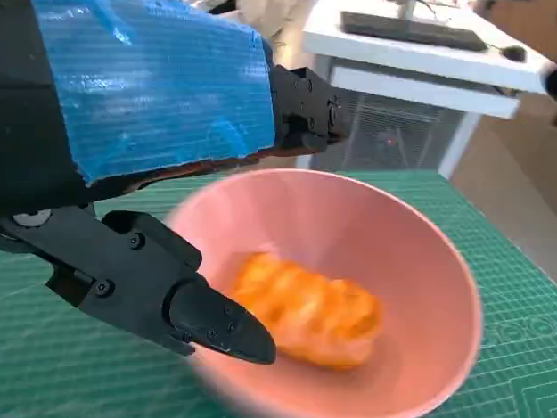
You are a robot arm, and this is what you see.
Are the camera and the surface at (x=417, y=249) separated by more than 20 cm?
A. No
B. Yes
B
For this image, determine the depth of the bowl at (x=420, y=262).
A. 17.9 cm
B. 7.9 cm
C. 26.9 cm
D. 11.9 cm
C
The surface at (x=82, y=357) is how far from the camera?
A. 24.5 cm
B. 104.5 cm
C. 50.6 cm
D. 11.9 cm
A
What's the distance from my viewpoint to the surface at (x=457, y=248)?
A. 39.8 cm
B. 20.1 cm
A
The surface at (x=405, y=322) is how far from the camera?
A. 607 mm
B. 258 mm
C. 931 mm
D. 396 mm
B
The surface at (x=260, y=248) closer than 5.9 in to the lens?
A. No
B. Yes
A
